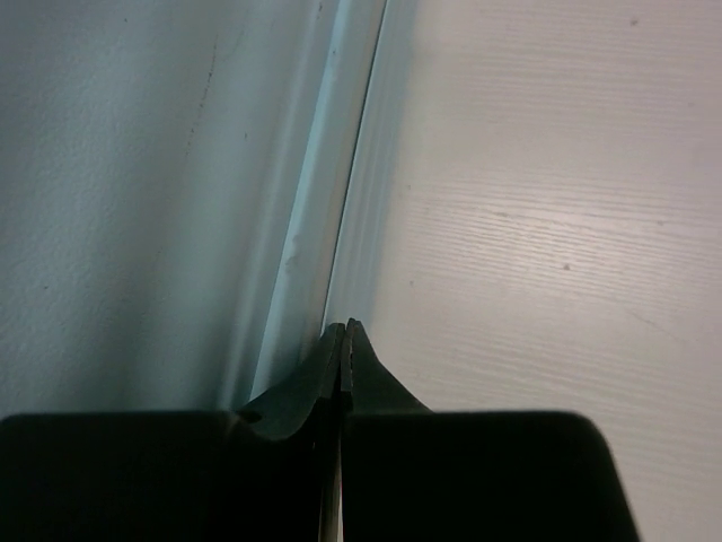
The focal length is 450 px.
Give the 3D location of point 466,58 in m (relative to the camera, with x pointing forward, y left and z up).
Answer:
(0.279, -0.064, 0.130)

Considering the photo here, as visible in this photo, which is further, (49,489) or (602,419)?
(602,419)

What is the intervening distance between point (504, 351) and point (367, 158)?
141mm

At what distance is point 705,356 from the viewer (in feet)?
0.74

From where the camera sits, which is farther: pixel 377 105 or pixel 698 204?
pixel 377 105

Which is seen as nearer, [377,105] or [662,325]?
[662,325]

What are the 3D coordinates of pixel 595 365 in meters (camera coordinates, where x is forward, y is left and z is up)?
(0.234, -0.123, -0.054)

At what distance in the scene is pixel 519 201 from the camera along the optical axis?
25.6 centimetres

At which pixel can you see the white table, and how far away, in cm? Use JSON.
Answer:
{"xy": [542, 226], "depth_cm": 25.2}

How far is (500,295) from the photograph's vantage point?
0.818 feet

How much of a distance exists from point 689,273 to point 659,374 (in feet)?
0.18

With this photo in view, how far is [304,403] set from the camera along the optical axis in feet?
0.26

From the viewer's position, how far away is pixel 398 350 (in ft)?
0.84

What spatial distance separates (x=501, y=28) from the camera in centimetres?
27.9

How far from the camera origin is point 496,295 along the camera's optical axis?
9.84 inches

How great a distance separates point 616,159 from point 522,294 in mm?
93

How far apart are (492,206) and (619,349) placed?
10.3cm

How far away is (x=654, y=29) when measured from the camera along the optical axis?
0.857 ft
